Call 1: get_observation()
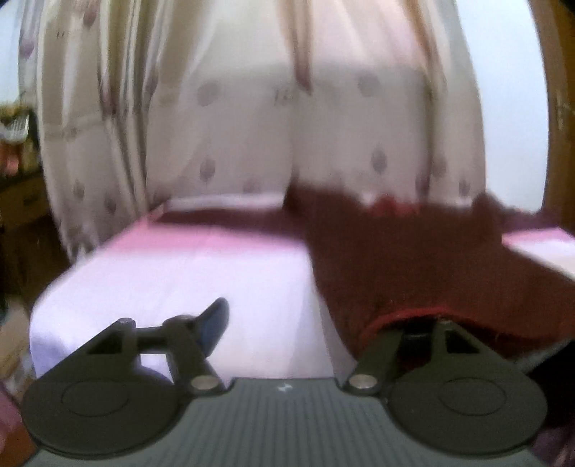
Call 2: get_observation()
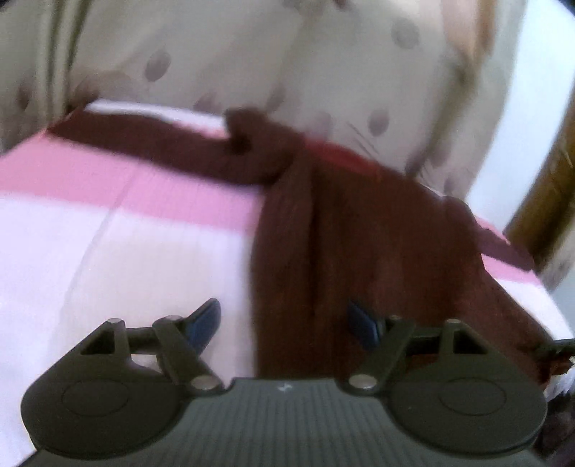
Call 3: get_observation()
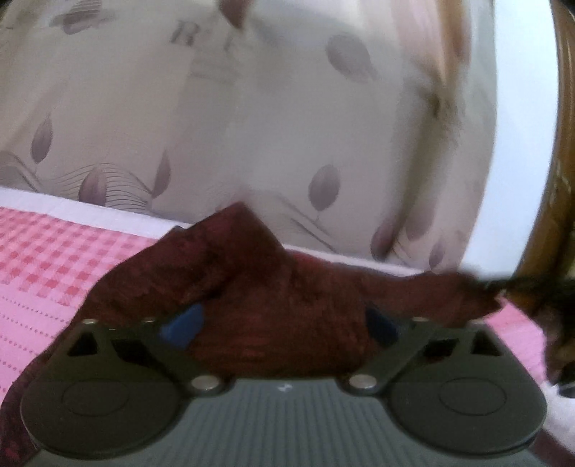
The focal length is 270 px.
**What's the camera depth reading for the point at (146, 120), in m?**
0.328m

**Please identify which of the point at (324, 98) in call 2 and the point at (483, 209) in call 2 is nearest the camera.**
the point at (324, 98) in call 2

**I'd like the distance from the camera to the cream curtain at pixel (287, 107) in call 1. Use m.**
0.689m

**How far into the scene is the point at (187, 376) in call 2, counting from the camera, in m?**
0.060m

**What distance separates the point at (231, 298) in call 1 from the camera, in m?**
0.322m

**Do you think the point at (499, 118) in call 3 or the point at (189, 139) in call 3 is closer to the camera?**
the point at (189, 139) in call 3

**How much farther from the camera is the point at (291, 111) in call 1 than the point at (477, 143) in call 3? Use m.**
0.268m

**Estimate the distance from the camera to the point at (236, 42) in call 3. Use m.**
0.306m

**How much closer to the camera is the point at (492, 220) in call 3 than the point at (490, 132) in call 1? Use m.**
0.137m

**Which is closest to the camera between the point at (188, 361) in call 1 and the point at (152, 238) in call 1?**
the point at (188, 361) in call 1

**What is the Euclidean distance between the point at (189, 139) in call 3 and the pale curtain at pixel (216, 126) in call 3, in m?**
0.043m

